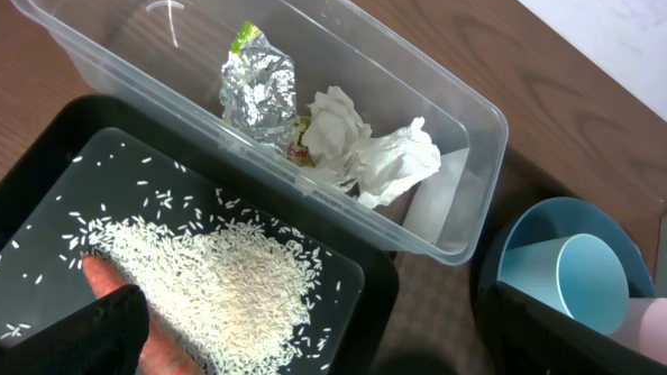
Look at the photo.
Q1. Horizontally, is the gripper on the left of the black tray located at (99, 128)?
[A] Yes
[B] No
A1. B

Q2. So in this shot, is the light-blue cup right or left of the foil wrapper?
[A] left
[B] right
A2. B

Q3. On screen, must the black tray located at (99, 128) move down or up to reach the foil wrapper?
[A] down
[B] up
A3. B

